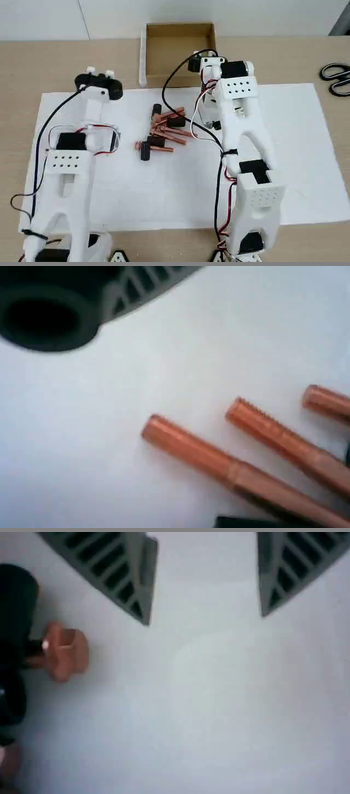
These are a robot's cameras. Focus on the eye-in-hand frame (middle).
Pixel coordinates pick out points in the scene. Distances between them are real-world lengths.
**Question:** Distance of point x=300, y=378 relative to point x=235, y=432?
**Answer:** 6.0cm

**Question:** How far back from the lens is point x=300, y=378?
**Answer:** 17.5cm

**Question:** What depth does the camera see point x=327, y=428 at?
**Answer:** 18.8cm

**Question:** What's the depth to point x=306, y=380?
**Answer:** 17.6cm

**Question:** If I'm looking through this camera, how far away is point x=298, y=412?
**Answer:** 18.5cm

